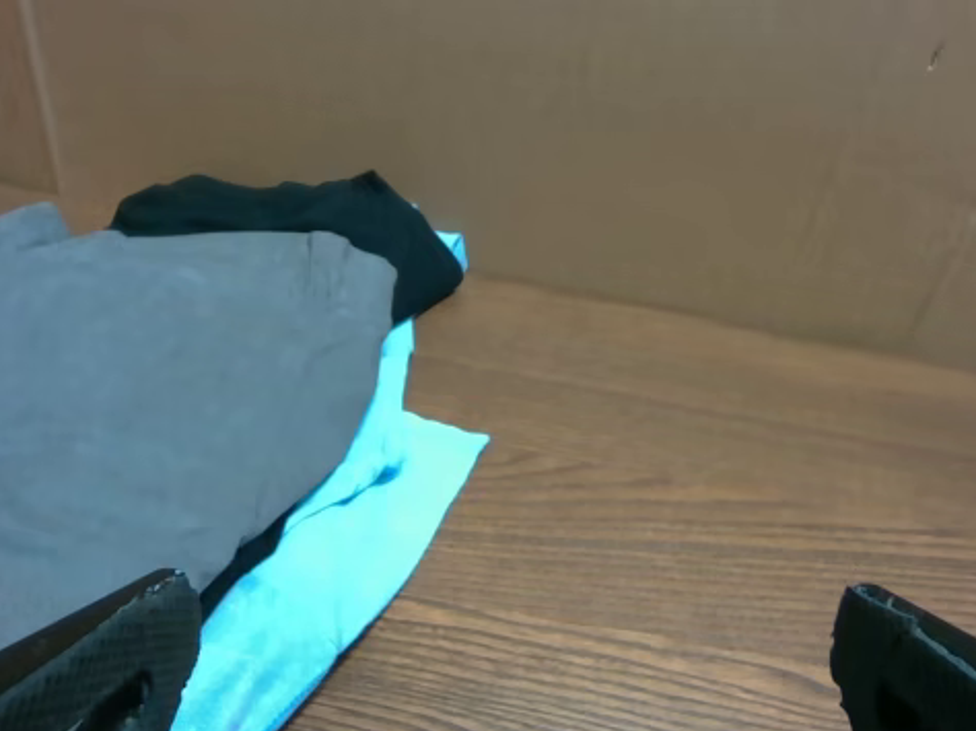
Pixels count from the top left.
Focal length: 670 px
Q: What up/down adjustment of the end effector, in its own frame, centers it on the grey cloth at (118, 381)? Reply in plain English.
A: The up/down offset of the grey cloth at (118, 381) from the tool axis, in the gripper frame, is 0.075 m down.
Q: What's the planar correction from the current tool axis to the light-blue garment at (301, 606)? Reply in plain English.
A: It's 0.084 m to the left and 0.122 m down in the gripper's frame.
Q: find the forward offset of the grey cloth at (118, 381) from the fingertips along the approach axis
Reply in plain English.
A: Approximately 0.219 m.
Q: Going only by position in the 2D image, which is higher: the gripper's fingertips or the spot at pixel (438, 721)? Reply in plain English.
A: In the 2D image, the gripper's fingertips appear higher than the spot at pixel (438, 721).
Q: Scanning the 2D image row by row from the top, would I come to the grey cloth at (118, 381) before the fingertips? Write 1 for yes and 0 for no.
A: 1.
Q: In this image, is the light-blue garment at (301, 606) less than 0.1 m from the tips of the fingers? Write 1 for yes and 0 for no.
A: 0
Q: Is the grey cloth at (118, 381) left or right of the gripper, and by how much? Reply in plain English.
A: My estimate is 0.197 m to the left.
